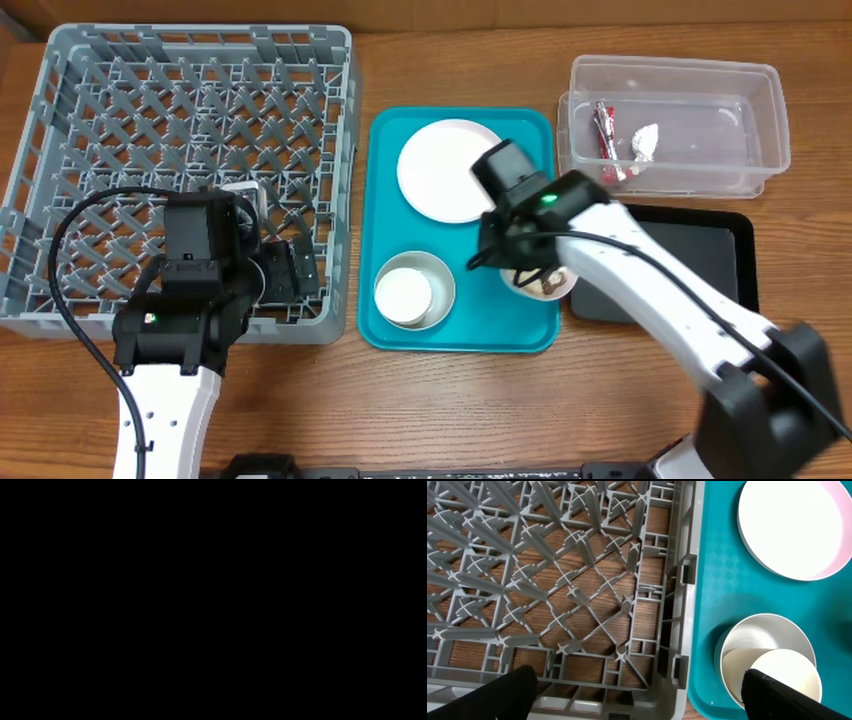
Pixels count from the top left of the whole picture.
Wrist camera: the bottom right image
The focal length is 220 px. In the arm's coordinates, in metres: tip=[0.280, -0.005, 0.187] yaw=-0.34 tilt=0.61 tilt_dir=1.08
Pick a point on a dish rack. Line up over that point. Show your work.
Dish rack: at (560, 580)
Where the gripper would land: (625, 648)
Offset right in the image ≈ -0.082 m
Offset up in the image ≈ 0.084 m
Image right, in the arm's axes = (cos(yaw), sin(yaw)) = (cos(-0.34), sin(-0.34)) = (0.943, -0.333)
Image up, in the arm's axes = (-sin(yaw), cos(yaw)) = (0.333, 0.943)
Move = offset right × image right + offset up × image up = -0.082 × (0.943, -0.333) + 0.084 × (0.333, 0.943) = (-0.049, 0.107) m
New position = tip + move = (0.280, -0.005) + (-0.049, 0.107) = (0.231, 0.102) m
Distance to move = √((-0.049)² + 0.107²) = 0.118 m
Lined up before the move (within 0.02 m)? 0.118 ≥ 0.02, so no
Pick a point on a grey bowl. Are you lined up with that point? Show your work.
Grey bowl: at (745, 630)
Where the gripper would land: (625, 648)
Offset right in the image ≈ 0.162 m
Offset up in the image ≈ 0.024 m
Image right, in the arm's axes = (cos(yaw), sin(yaw)) = (cos(-0.34), sin(-0.34)) = (0.943, -0.333)
Image up, in the arm's axes = (-sin(yaw), cos(yaw)) = (0.333, 0.943)
Move = offset right × image right + offset up × image up = 0.162 × (0.943, -0.333) + 0.024 × (0.333, 0.943) = (0.161, -0.031) m
New position = tip + move = (0.280, -0.005) + (0.161, -0.031) = (0.441, -0.036) m
Distance to move = √(0.161² + (-0.031)²) = 0.164 m
Lined up (within 0.02 m)? 0.164 ≥ 0.02, so no
